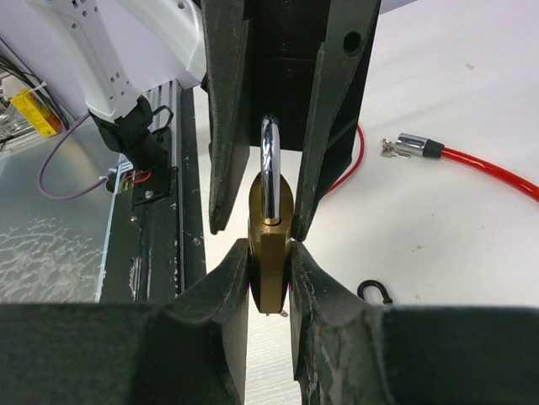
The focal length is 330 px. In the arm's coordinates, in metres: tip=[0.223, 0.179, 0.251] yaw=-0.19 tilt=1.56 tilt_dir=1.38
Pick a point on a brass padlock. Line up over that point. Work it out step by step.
Brass padlock: pixel (270, 194)
Going straight down, the gripper lands at: (338, 372)
Error right in the image ≈ 0.013 m (measured in the arm's xy plane; from this camera angle, the point appears left of the landing spot)
Error up in the image ≈ -0.010 m (measured in the arm's xy plane; from this camera angle, the point appears above the landing spot)
Image right, in the arm's axes = (cos(yaw), sin(yaw)) = (cos(-0.19), sin(-0.19)) = (0.982, -0.189)
Image up, in the arm's axes = (-sin(yaw), cos(yaw)) = (0.189, 0.982)
Move = error right * image right + error up * image up = 0.013 * (0.982, -0.189) + (-0.010) * (0.189, 0.982) = (0.011, -0.012) m
Goal = tip + move = (0.223, 0.179) + (0.011, -0.012) = (0.234, 0.167) m
Distance to move = sqrt(0.011^2 + (-0.012)^2) = 0.016 m
Already lined up (within 0.02 m)? 0.016 < 0.02, so yes
